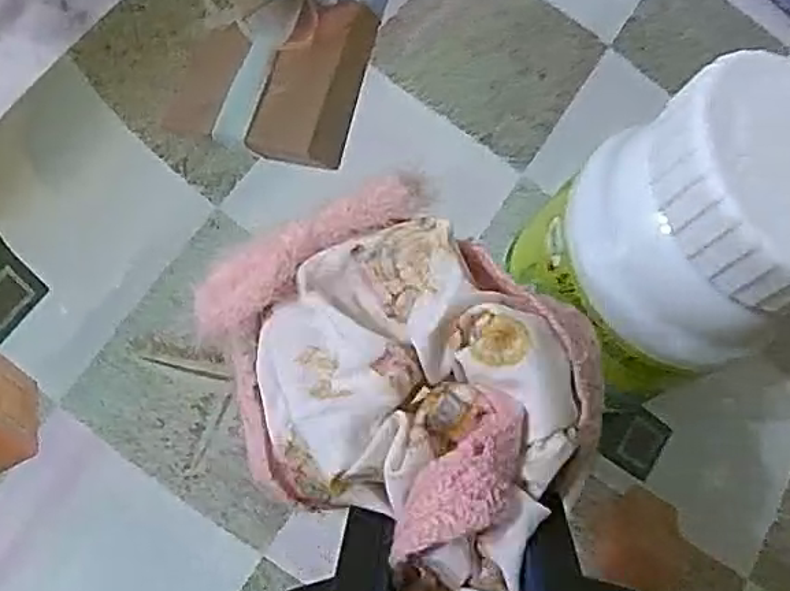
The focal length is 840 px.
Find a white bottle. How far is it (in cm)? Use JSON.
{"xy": [719, 212], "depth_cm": 14.2}
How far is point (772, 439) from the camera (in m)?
0.248
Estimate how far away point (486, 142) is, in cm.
25.0
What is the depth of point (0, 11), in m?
0.217
